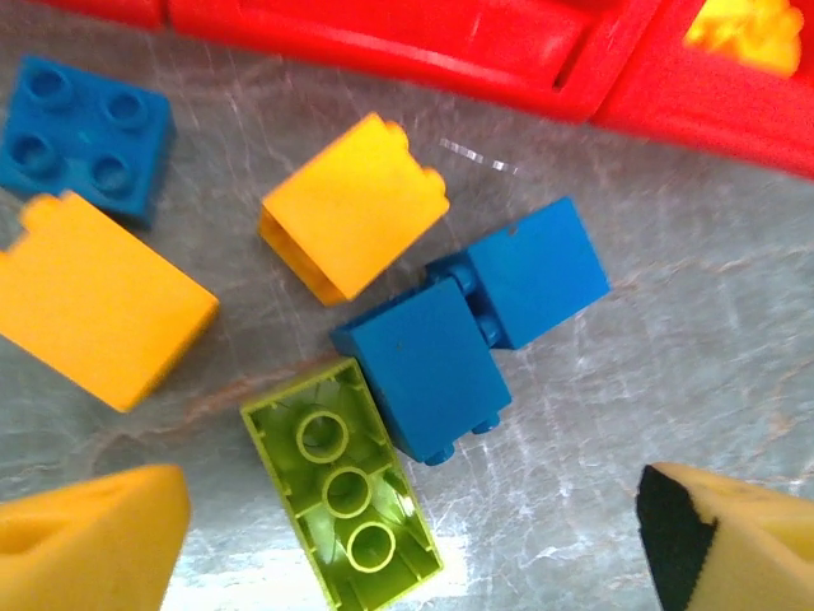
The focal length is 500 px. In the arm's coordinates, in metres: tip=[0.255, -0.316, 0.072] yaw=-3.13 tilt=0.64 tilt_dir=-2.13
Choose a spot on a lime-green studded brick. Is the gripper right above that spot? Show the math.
Lime-green studded brick: pixel (345, 489)
Spot straight below the gripper: (349, 448)
Gap right in the picture: about 0.000 m
Gap up in the picture: about -0.013 m
Picture right, in the arm's axes = (cos(yaw), sin(yaw)) = (cos(-3.13), sin(-3.13)) = (-1.000, -0.012)
Picture up, in the arm's axes = (-sin(yaw), cos(yaw)) = (0.012, -1.000)
Move = gap right * picture right + gap up * picture up = 0.000 * (-1.000, -0.012) + (-0.013) * (0.012, -1.000) = (0.000, 0.013) m
Target = tip + move = (0.255, -0.316) + (0.000, 0.013) = (0.255, -0.303) m
Length of the move = sqrt(0.000^2 + 0.013^2) = 0.013 m
Lined up (within 0.02 m)? 0.013 < 0.02, so yes
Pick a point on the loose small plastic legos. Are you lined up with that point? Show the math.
Loose small plastic legos: pixel (358, 217)
Spot straight below the gripper: (349, 448)
Gap right in the picture: about 0.000 m
Gap up in the picture: about 0.059 m
Picture right, in the arm's axes = (cos(yaw), sin(yaw)) = (cos(-3.13), sin(-3.13)) = (-1.000, -0.012)
Picture up, in the arm's axes = (-sin(yaw), cos(yaw)) = (0.012, -1.000)
Move = gap right * picture right + gap up * picture up = 0.000 * (-1.000, -0.012) + 0.059 * (0.012, -1.000) = (0.001, -0.059) m
Target = tip + move = (0.255, -0.316) + (0.001, -0.059) = (0.256, -0.375) m
Length of the move = sqrt(0.001^2 + (-0.059)^2) = 0.059 m
Lined up (within 0.02 m)? 0.059 >= 0.02, so no
